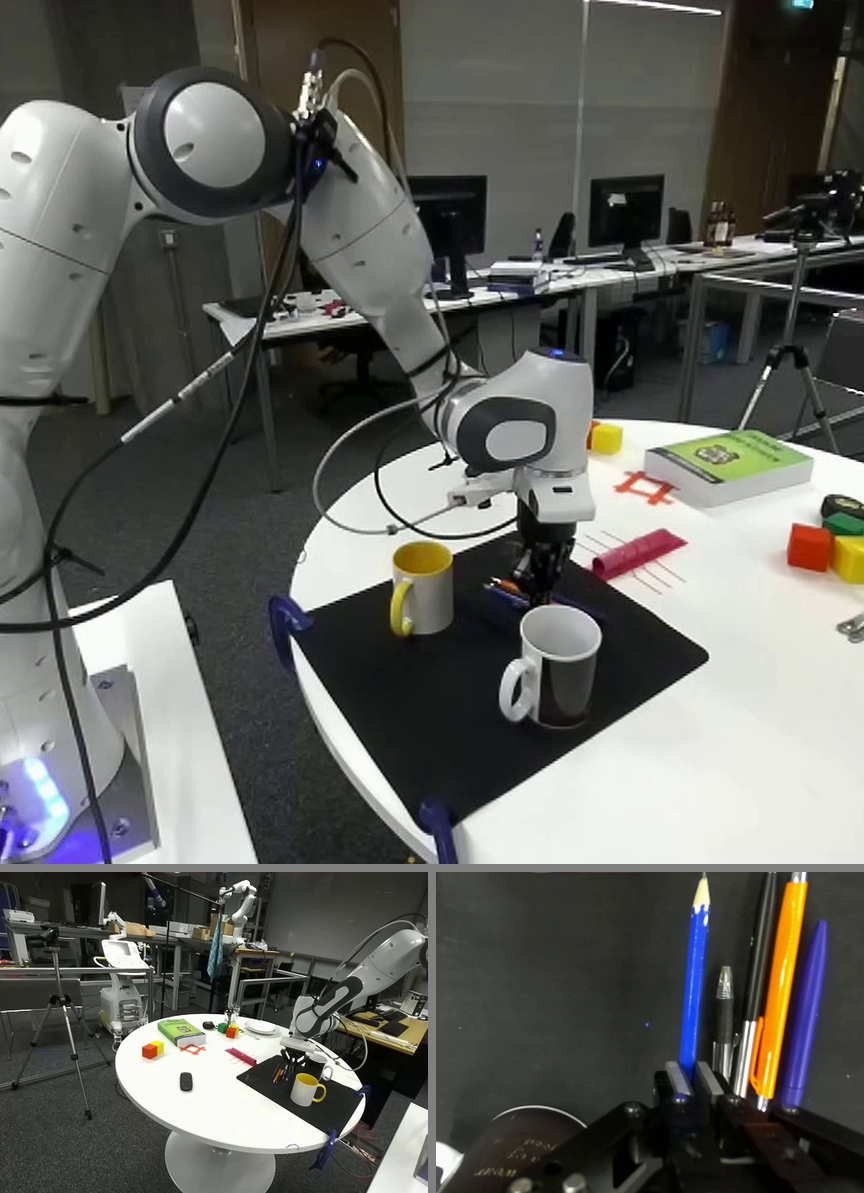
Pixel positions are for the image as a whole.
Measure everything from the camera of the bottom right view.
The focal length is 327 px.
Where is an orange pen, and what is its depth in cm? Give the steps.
Pixel: (781, 991)
Opposite edges: (768, 986), (791, 991)
Span in pixels = √((791 − 768)² + (991 − 986)²) = 24 px
True span ≈ 1.2 cm
Depth = focal length × true span / span in pixels = 327 × 1.2 / 24 = 16.3 cm
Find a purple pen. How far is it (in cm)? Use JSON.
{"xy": [807, 1011], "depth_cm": 17.1}
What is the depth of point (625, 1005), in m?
0.184
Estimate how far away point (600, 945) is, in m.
0.173
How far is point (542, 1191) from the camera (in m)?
0.081
